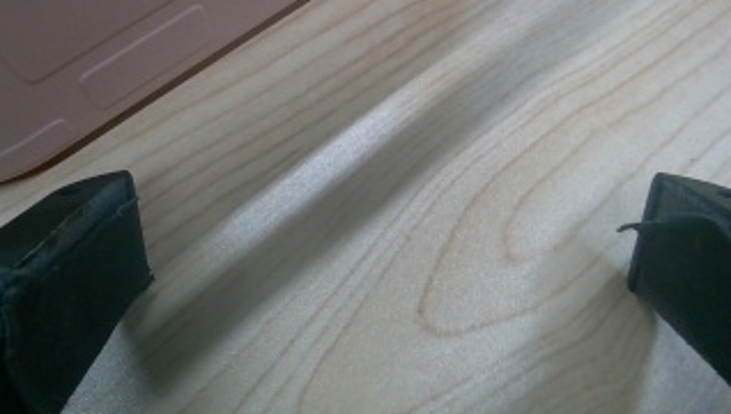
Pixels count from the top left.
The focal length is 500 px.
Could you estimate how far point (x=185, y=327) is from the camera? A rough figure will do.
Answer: About 9 cm.
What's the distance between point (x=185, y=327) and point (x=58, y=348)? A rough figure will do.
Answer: About 3 cm.
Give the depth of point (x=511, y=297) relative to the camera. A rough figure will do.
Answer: About 10 cm.
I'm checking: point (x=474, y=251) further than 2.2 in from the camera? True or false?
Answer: True.
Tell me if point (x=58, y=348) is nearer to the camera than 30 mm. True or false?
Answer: False.
